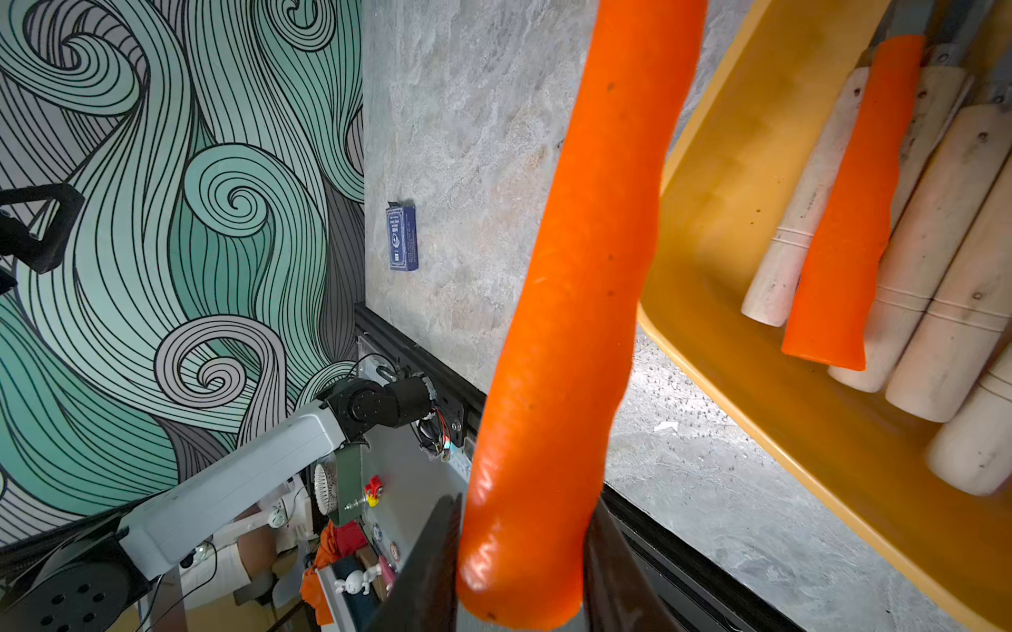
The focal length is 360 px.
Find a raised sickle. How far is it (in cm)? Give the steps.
Position in the image: (575, 274)
Opposite edges: (521, 295), (636, 319)
Span in pixels = √((636 - 521)² + (319 - 295)²) = 117 px
Actual span ≈ 2.4 cm
Distance from the camera = focal length × actual span / span in pixels = 360 × 2.4 / 117 = 7.4 cm
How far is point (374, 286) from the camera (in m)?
0.69
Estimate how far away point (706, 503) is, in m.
0.28
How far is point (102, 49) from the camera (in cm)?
45.4
